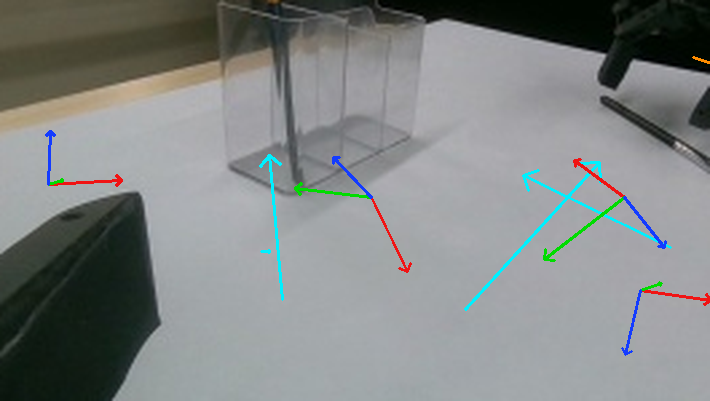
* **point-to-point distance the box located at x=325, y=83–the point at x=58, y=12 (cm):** 145.5
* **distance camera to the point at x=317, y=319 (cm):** 24.6
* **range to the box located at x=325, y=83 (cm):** 32.0
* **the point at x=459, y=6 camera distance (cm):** 138.8
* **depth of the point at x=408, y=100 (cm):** 39.3
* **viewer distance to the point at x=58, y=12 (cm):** 149.6
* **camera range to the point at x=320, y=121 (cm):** 32.8
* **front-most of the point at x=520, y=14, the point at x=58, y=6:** point at x=520, y=14
